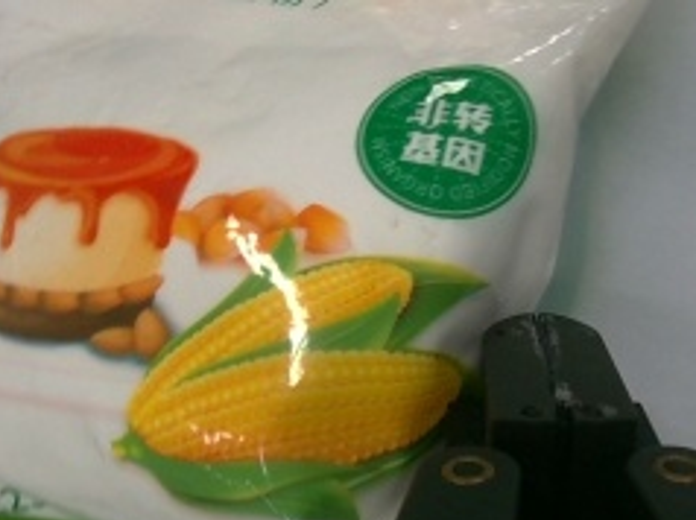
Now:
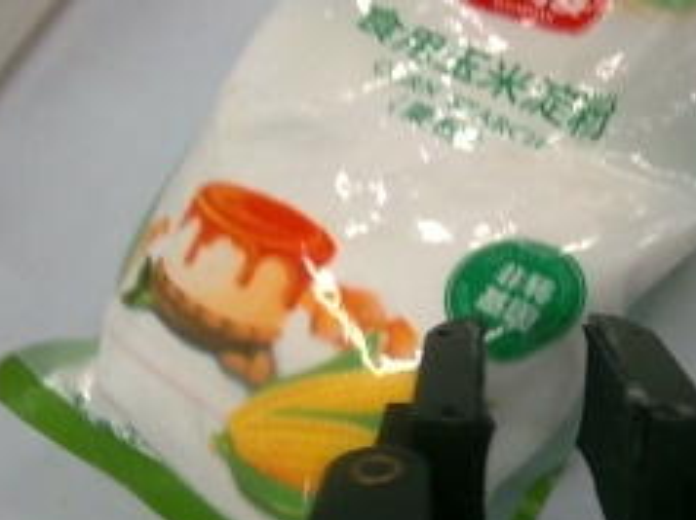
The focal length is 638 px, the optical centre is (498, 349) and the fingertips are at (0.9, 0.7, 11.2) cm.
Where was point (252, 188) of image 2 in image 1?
[60, 126]
